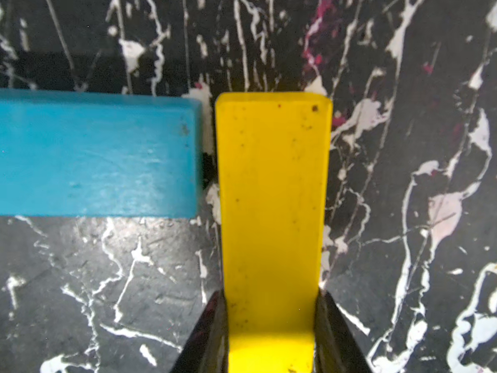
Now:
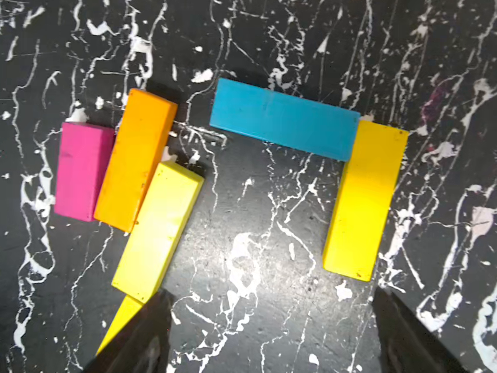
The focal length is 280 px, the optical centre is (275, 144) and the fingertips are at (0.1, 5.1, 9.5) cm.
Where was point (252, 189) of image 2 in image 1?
[27, 291]
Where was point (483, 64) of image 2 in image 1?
out of view
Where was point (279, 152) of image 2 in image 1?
[42, 218]
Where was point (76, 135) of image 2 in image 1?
out of view
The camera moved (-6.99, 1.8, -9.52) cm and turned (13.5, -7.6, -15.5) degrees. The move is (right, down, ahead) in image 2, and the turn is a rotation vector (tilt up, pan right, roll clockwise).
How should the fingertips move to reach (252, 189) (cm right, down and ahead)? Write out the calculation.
In image 1: (27, 291)
Lens distortion: small
Corrected for the turn = (27, 291) rotated by (-13.5, 7.6, 15.5) degrees = (23, 290)
Disparity in x = 23 - 252 = -229 px
Pixels from centre = 23 - 275 = -252 px
Depth = (focal length * move right - pixels from centre * move ahead) / disparity = (280 * (-6.99) - (-252) * (-9.52)) / (-229) = (-1957.2 - 2399.04) / (-229) = -4356.24 / (-229) = 19.0 cm
Right of the camera ~ -1.5 cm
Down from the camera ~ 2.8 cm
Offset = (right, down, depth) - fingertips = (-1.5, 2.8, 19.0) - (0.1, 5.1, 9.5) = (-1.6, -2.3, 9.5) cm
Between the fingers? no
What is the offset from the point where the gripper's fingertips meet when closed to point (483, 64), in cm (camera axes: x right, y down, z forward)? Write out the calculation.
In image 1: out of view, so can't triangulate
Estimated depth ~ 17.3 cm
Right of the camera ~ 12.9 cm
Down from the camera ~ -4.6 cm
Offset = (right, down, depth) - fingertips = (12.9, -4.6, 17.3) - (0.1, 5.1, 9.5) = (12.8, -9.7, 7.8) cm
Between the fingers? no
